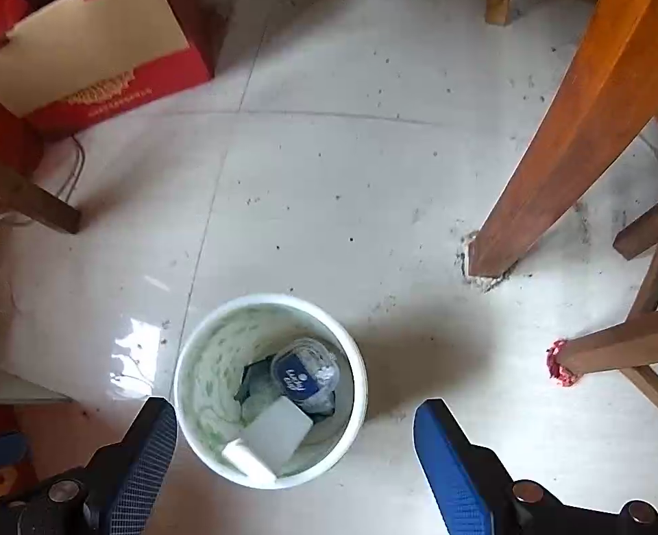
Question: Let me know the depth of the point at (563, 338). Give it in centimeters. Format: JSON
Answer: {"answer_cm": 51.1}

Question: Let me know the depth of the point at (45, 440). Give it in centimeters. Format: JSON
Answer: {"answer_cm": 54.4}

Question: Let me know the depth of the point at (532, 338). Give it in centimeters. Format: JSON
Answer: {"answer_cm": 51.7}

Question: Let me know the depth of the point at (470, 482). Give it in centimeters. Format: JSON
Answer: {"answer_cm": 8.0}

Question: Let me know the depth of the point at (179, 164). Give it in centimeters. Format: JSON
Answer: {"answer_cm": 65.0}

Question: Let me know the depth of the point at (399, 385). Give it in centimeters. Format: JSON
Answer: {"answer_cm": 52.1}

